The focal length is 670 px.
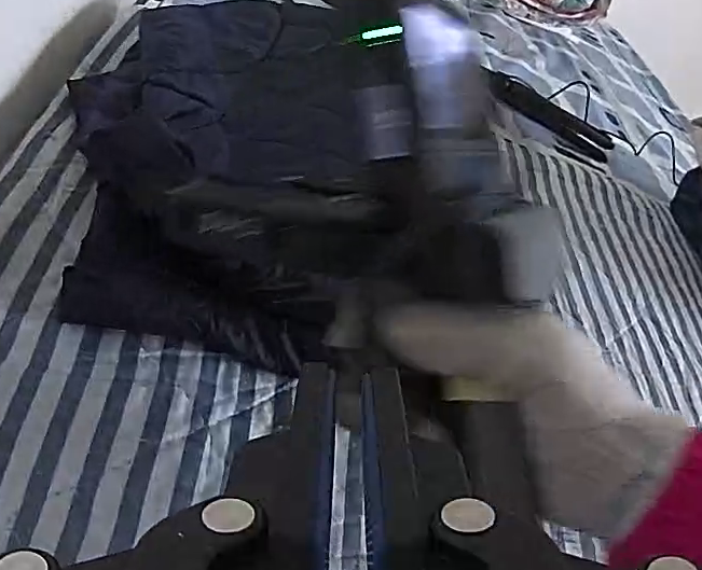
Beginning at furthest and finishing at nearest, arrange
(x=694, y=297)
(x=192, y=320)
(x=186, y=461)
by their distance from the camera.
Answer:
(x=694, y=297)
(x=192, y=320)
(x=186, y=461)

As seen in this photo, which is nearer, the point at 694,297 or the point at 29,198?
the point at 29,198

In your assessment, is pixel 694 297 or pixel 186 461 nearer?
pixel 186 461

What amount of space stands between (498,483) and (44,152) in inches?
15.79

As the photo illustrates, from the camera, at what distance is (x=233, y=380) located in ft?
1.128

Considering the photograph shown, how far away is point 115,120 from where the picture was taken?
0.437 meters

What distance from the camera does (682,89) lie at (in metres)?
1.876

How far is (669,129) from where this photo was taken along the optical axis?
44.87 inches

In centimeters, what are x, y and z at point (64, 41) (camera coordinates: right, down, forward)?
(-23.8, -19.7, 48.6)

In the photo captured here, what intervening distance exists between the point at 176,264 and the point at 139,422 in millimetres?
103

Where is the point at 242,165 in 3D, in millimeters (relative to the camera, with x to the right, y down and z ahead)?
(-75, -82, 446)

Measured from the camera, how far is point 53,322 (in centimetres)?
32.3

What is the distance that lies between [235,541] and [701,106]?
2253 mm

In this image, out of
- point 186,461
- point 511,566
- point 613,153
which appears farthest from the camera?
point 613,153

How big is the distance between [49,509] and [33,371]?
7.5 centimetres

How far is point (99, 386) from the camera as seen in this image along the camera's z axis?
1.017 ft

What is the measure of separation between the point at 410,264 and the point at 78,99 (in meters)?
0.337

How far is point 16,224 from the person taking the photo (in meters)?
0.354

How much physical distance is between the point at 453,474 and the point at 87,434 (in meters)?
0.244

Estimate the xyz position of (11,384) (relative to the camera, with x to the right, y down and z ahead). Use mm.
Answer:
(-164, 51, 290)

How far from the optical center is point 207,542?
7.3 cm

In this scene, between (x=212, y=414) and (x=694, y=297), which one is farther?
(x=694, y=297)

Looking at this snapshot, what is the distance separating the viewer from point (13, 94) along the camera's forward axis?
0.416m
